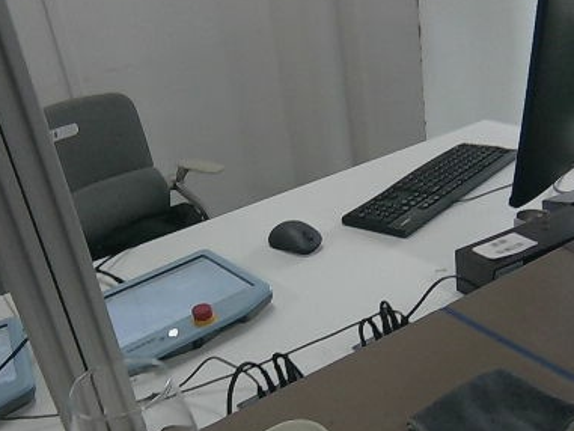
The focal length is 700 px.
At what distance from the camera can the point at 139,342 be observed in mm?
985

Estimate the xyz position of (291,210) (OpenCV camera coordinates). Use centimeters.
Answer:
(0.9, -1.0, 143.4)

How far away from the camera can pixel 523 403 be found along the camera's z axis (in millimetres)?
619

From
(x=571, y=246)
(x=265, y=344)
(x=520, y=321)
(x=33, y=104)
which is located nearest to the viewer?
(x=33, y=104)

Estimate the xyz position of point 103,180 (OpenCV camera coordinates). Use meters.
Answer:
(-0.562, -0.107, 2.168)

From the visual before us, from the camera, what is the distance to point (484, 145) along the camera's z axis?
1575 millimetres

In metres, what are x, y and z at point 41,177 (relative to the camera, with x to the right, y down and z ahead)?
(-0.173, -0.027, 0.501)

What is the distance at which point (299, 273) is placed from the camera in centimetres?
116.7

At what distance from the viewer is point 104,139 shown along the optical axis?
7.123 ft

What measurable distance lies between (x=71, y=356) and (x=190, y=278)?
598 mm

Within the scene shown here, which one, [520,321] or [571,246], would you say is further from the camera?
[571,246]

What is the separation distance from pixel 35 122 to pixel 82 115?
5.604ft

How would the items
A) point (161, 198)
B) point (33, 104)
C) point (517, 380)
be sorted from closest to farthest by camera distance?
point (33, 104) → point (517, 380) → point (161, 198)

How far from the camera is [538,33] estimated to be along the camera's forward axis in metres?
0.849

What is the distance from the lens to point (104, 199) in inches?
83.68

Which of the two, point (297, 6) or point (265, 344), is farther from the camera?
point (297, 6)

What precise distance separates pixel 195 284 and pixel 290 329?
0.201 meters

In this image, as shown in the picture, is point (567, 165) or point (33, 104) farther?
point (567, 165)

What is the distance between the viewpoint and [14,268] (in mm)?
511

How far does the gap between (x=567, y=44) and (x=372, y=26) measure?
1.600 meters

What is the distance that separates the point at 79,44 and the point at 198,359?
1.810m

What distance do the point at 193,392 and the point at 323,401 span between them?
0.263 meters

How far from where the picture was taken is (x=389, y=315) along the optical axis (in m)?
0.864
